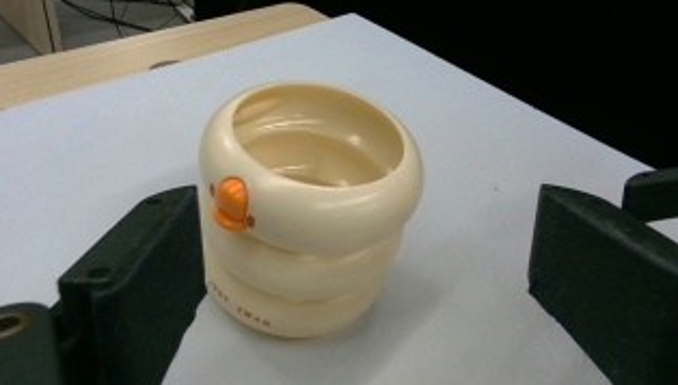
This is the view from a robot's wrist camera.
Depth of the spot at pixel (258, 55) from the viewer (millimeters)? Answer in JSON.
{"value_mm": 454}
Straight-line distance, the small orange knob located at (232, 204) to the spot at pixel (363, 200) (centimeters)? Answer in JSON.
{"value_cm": 5.1}
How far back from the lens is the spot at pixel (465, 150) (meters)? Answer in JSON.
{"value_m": 0.404}
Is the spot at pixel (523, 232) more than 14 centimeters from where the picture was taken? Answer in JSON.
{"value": true}
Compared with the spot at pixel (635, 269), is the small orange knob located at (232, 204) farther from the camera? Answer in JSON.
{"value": true}
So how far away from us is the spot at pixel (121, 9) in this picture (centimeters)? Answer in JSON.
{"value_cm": 185.7}
